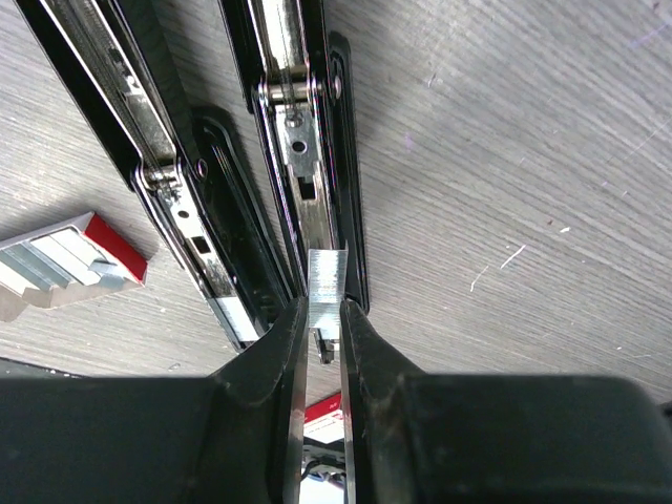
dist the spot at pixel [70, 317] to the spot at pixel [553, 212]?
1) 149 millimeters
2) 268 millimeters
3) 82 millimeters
2
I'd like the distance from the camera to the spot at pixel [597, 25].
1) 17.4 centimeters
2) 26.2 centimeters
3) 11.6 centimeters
3
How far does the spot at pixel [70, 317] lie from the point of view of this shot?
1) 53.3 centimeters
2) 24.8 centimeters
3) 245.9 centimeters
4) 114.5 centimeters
2
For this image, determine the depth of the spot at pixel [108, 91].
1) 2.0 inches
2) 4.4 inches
2
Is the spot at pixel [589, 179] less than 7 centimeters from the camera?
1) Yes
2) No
2
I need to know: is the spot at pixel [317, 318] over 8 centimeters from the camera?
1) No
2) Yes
2
